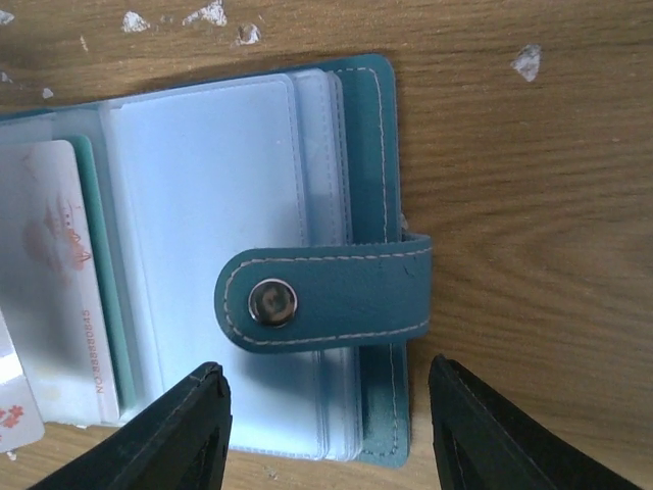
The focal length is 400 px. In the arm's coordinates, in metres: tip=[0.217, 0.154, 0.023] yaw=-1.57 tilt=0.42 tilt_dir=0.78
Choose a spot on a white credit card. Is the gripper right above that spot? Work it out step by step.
White credit card: at (51, 303)
Where the gripper would land: (334, 377)
Error right in the picture ≈ -0.089 m
Error up in the picture ≈ 0.012 m
Picture right, in the arm's axes = (cos(yaw), sin(yaw)) = (cos(-1.57), sin(-1.57)) = (0.001, -1.000)
Picture up, in the arm's axes = (-sin(yaw), cos(yaw)) = (1.000, 0.001)
Move = error right × picture right + error up × picture up = -0.089 × (0.001, -1.000) + 0.012 × (1.000, 0.001) = (0.012, 0.089) m
Target = tip + move = (0.217, 0.154) + (0.012, 0.089) = (0.229, 0.243) m
Length of the move = √(0.012² + 0.089²) = 0.090 m
Lined up (within 0.02 m)? 0.090 ≥ 0.02, so no
